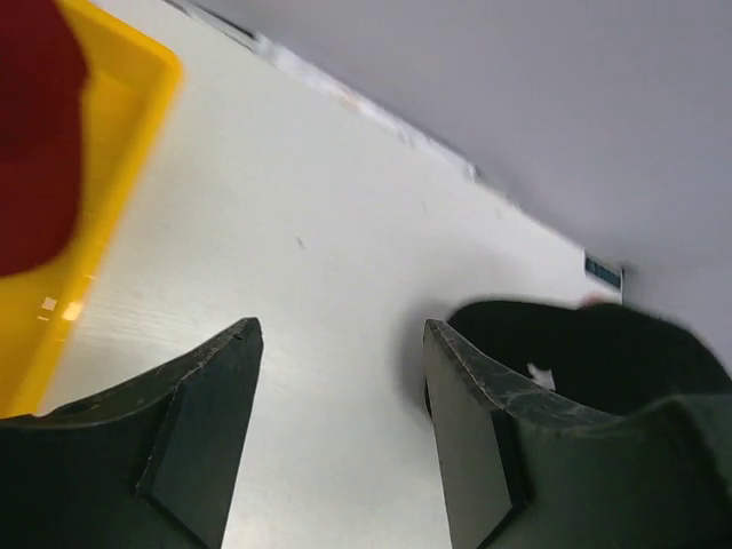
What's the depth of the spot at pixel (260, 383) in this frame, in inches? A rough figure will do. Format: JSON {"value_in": 16}
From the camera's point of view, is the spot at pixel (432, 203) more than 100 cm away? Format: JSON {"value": false}
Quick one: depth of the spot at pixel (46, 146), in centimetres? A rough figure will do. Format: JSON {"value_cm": 32}
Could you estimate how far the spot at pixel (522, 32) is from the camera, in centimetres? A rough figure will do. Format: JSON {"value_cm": 41}
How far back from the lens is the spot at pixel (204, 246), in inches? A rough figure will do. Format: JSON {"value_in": 16}
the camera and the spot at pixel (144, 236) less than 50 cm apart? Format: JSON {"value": true}
